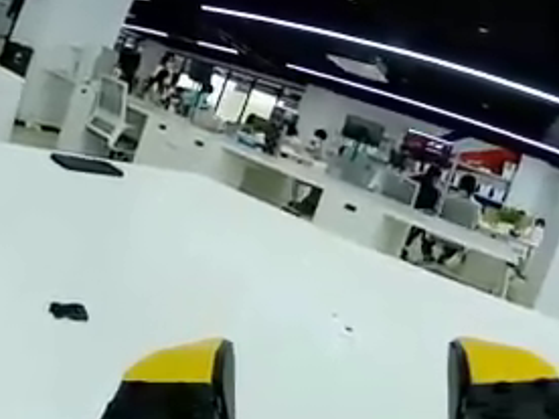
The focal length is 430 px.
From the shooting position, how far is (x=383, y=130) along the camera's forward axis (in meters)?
4.065

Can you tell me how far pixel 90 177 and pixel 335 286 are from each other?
47.6 cm

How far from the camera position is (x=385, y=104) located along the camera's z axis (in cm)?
419.4

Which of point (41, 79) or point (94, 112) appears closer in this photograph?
point (94, 112)

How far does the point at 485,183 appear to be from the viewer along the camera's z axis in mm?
3921

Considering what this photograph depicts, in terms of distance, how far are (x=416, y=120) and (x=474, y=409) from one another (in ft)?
14.249

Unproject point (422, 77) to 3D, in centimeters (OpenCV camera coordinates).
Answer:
(144.3, -133.9, 402.7)

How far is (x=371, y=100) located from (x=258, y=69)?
3.984ft

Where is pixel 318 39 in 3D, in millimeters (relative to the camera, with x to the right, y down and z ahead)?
(366, -1690, 3998)

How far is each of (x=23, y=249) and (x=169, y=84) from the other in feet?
13.675

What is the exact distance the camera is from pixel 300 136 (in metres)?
4.249

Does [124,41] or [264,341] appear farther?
[124,41]

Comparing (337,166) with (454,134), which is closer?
(337,166)

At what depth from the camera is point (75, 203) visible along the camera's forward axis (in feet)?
1.872

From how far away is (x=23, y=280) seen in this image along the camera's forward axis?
31.9 centimetres

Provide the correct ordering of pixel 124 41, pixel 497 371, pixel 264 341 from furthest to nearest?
pixel 124 41, pixel 264 341, pixel 497 371

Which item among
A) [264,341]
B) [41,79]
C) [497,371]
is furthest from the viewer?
[41,79]

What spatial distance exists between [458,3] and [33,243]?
3.505 m

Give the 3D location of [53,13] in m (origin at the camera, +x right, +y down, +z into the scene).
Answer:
(-2.363, -1.861, 3.543)

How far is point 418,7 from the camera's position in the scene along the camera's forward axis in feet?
10.899

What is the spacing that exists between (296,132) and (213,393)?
13.945 ft

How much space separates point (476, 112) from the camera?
3.890 meters

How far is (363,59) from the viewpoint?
4067 millimetres
